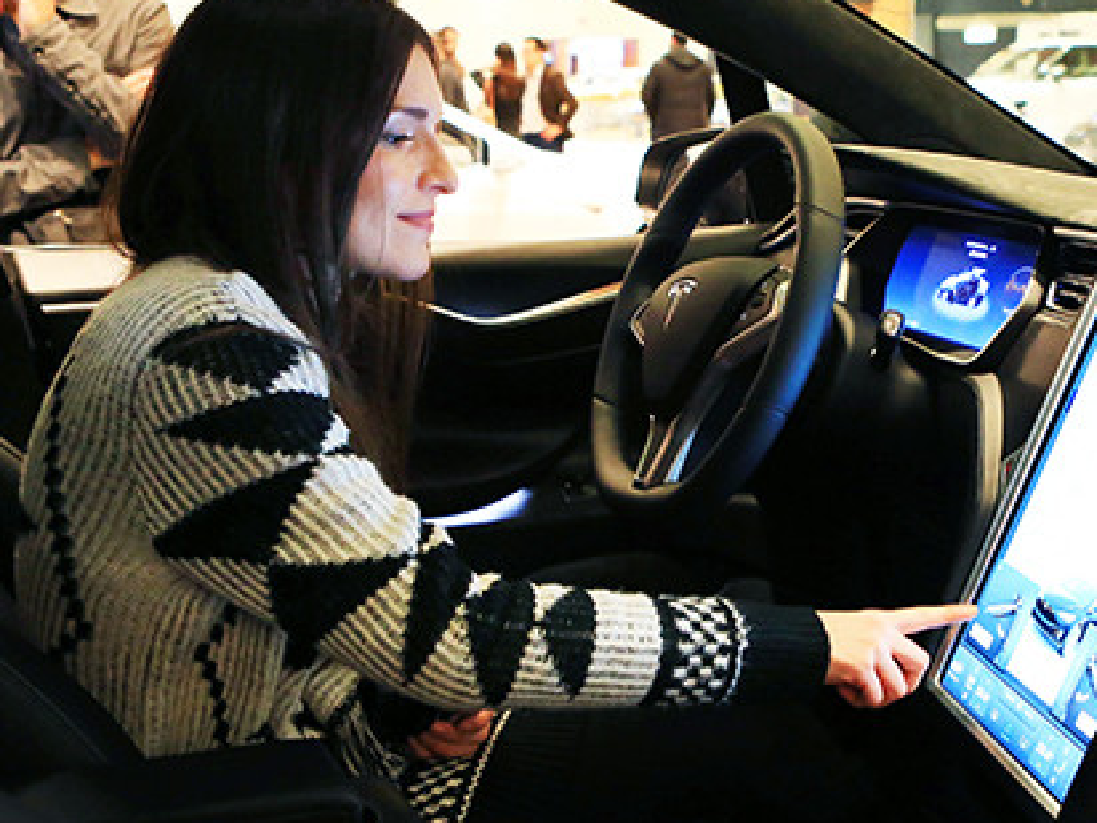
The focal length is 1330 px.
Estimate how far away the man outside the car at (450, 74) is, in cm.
529.3
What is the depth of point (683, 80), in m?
4.635
